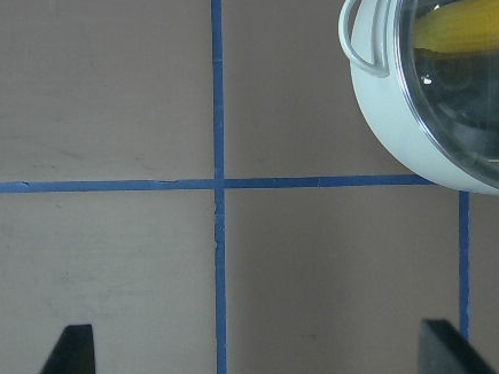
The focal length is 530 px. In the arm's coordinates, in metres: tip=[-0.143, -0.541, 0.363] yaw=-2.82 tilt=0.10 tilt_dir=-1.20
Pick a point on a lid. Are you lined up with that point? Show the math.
Lid: at (484, 24)
Where the gripper would land: (225, 201)
Gap right in the picture ≈ 0.210 m
Gap up in the picture ≈ 0.150 m
Picture right, in the arm's axes = (cos(yaw), sin(yaw)) = (cos(-2.82), sin(-2.82)) = (-0.949, -0.316)
Picture up, in the arm's axes = (-sin(yaw), cos(yaw)) = (0.316, -0.949)
Move = gap right · picture right + gap up · picture up = 0.210 · (-0.949, -0.316) + 0.150 · (0.316, -0.949) = (-0.152, -0.209) m
New position = tip + move = (-0.143, -0.541) + (-0.152, -0.209) = (-0.295, -0.750) m
Distance to move = √((-0.152)² + (-0.209)²) = 0.258 m
Lined up (within 0.02 m)? 0.258 ≥ 0.02, so no
